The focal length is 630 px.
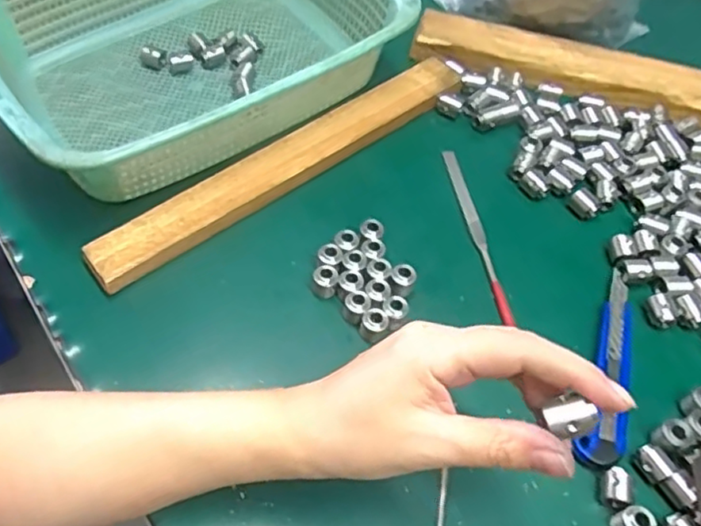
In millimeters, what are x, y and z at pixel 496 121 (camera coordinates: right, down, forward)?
(107, -106, 497)

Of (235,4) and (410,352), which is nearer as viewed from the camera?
(410,352)

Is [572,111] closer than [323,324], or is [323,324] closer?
[323,324]

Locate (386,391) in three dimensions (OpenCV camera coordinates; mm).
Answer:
(14, 52, 258)

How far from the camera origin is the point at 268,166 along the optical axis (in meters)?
0.439

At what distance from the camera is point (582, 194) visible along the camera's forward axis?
0.454 meters

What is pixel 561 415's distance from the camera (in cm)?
24.9

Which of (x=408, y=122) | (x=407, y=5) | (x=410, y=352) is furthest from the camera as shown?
(x=408, y=122)

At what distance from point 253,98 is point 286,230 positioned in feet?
0.296

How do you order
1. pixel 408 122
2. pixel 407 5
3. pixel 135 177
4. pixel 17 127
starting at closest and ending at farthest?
pixel 17 127 → pixel 135 177 → pixel 407 5 → pixel 408 122

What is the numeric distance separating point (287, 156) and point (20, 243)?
0.191 meters

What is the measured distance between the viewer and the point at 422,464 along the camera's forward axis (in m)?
0.257

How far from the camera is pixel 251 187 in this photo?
428 millimetres

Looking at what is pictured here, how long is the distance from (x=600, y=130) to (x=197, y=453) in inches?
14.89

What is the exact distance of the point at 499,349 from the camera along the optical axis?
0.250 m

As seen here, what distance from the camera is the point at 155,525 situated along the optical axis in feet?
1.028

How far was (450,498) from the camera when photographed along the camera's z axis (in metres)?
0.341

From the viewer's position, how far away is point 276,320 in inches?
15.69

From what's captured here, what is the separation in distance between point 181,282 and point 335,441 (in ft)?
0.591

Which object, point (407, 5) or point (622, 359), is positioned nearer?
point (622, 359)

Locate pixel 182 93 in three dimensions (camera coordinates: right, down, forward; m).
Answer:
(-0.134, -0.135, 0.493)

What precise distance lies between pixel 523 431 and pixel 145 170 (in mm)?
274

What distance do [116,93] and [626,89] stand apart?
1.266 ft
